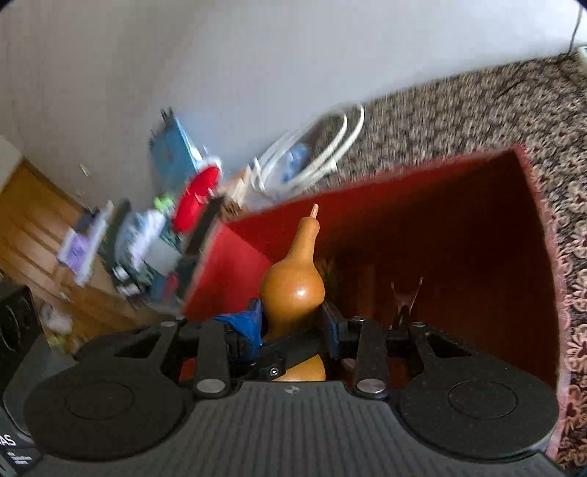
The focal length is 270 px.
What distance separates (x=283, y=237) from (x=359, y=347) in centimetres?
19.9

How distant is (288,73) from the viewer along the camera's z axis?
20.00 inches

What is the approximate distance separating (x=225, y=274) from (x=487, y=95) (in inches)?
17.08

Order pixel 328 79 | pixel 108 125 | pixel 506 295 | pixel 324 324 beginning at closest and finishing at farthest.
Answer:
pixel 324 324, pixel 506 295, pixel 328 79, pixel 108 125

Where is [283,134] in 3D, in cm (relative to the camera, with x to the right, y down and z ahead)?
(-2.7, -26.2, 64.3)

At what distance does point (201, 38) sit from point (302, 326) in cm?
64.6

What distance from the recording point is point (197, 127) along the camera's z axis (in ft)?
2.471

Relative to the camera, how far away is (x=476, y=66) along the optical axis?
323mm

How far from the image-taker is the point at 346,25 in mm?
369

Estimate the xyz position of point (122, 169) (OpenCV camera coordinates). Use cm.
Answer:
(-88.7, -36.2, 117.7)

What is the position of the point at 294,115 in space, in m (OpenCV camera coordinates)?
(-0.001, -0.298, 0.607)

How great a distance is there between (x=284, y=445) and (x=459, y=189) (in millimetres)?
156

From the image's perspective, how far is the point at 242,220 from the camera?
10.18 inches

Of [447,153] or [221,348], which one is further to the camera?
[447,153]

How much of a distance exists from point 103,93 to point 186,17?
53.2 centimetres

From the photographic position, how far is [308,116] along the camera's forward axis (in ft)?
1.959

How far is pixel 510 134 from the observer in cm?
23.8

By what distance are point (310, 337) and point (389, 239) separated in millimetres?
124

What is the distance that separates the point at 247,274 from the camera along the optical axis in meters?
0.286

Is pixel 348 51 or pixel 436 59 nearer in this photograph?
pixel 436 59

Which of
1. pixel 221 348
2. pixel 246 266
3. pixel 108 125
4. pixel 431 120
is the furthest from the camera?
pixel 108 125

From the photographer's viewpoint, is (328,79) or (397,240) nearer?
(397,240)

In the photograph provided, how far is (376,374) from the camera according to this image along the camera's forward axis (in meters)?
0.060
